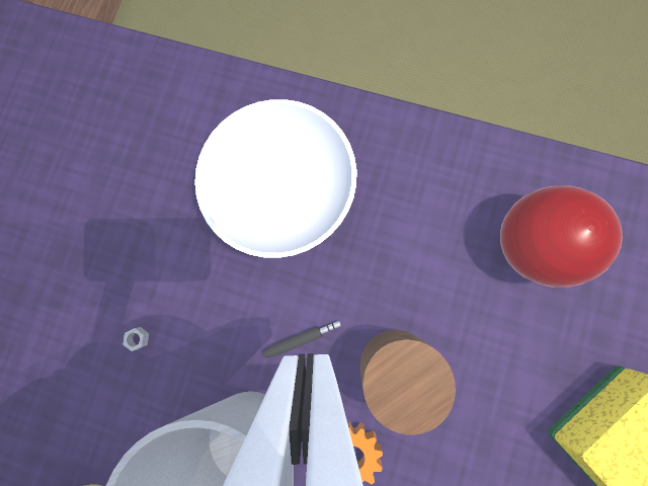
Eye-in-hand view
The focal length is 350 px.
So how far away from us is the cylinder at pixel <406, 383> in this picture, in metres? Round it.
0.18 metres.
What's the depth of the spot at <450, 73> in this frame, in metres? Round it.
1.15 metres.
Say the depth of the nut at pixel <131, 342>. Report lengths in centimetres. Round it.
23 centimetres.
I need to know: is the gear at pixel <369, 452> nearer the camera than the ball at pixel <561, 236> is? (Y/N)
N.
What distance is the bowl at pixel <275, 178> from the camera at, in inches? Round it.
9 inches.
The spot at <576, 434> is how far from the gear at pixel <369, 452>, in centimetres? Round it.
11 centimetres.
